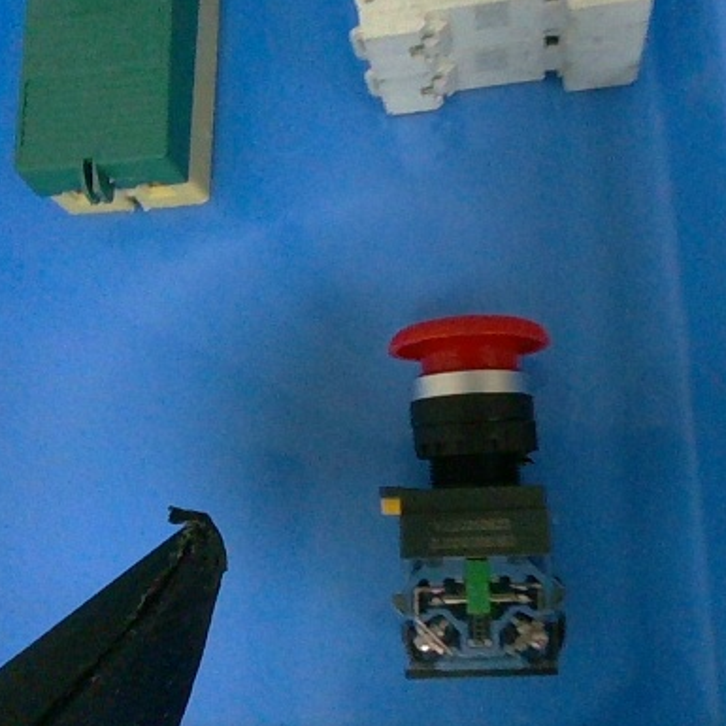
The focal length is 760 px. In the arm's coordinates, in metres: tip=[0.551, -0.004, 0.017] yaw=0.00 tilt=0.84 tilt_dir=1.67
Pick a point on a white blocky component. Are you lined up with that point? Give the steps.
White blocky component: pixel (502, 2)
Where the gripper would land if lowered vertically: (511, 558)
Error right in the picture ≈ -0.001 m
Error up in the picture ≈ 0.129 m
Picture right, in the arm's axes = (cos(yaw), sin(yaw)) = (cos(0.00), sin(0.00)) = (1.000, 0.000)
Picture up, in the arm's axes = (-sin(yaw), cos(yaw)) = (0.000, 1.000)
Move = error right × picture right + error up × picture up = -0.001 × (1.000, 0.000) + 0.129 × (0.000, 1.000) = (-0.001, 0.129) m
Target = tip + move = (0.551, -0.004) + (-0.001, 0.129) = (0.550, 0.125) m
Length of the move = √((-0.001)² + 0.129²) = 0.129 m
Lined up (within 0.02 m)? 0.129 ≥ 0.02, so no
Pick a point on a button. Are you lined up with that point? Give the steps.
Button: pixel (470, 495)
Where the gripper would land if lowered vertically: (511, 558)
Error right in the picture ≈ -0.009 m
Error up in the picture ≈ 0.013 m
Picture right, in the arm's axes = (cos(yaw), sin(yaw)) = (cos(0.00), sin(0.00)) = (1.000, 0.000)
Picture up, in the arm's axes = (-sin(yaw), cos(yaw)) = (0.000, 1.000)
Move = error right × picture right + error up × picture up = -0.009 × (1.000, 0.000) + 0.013 × (0.000, 1.000) = (-0.009, 0.013) m
Target = tip + move = (0.551, -0.004) + (-0.009, 0.013) = (0.542, 0.009) m
Length of the move = √((-0.009)² + 0.013²) = 0.016 m
Lined up (within 0.02 m)? 0.016 < 0.02, so yes
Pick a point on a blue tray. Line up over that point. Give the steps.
Blue tray: pixel (31, 436)
Where the gripper would land if lowered vertically: (511, 558)
Error right in the picture ≈ -0.131 m
Error up in the picture ≈ 0.034 m
Picture right, in the arm's axes = (cos(yaw), sin(yaw)) = (cos(0.00), sin(0.00)) = (1.000, 0.000)
Picture up, in the arm's axes = (-sin(yaw), cos(yaw)) = (0.000, 1.000)
Move = error right × picture right + error up × picture up = -0.131 × (1.000, 0.000) + 0.034 × (0.000, 1.000) = (-0.131, 0.034) m
Target = tip + move = (0.551, -0.004) + (-0.131, 0.034) = (0.420, 0.030) m
Length of the move = √((-0.131)² + 0.034²) = 0.135 m
Lined up already (within 0.02 m)? 0.135 ≥ 0.02, so no
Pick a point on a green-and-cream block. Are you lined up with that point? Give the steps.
Green-and-cream block: pixel (115, 57)
Where the gripper would land if lowered vertically: (511, 558)
Error right in the picture ≈ -0.101 m
Error up in the picture ≈ 0.125 m
Picture right, in the arm's axes = (cos(yaw), sin(yaw)) = (cos(0.00), sin(0.00)) = (1.000, 0.000)
Picture up, in the arm's axes = (-sin(yaw), cos(yaw)) = (0.000, 1.000)
Move = error right × picture right + error up × picture up = -0.101 × (1.000, 0.000) + 0.125 × (0.000, 1.000) = (-0.101, 0.125) m
Target = tip + move = (0.551, -0.004) + (-0.101, 0.125) = (0.450, 0.121) m
Length of the move = √((-0.101)² + 0.125²) = 0.161 m
Lined up (within 0.02 m)? 0.161 ≥ 0.02, so no
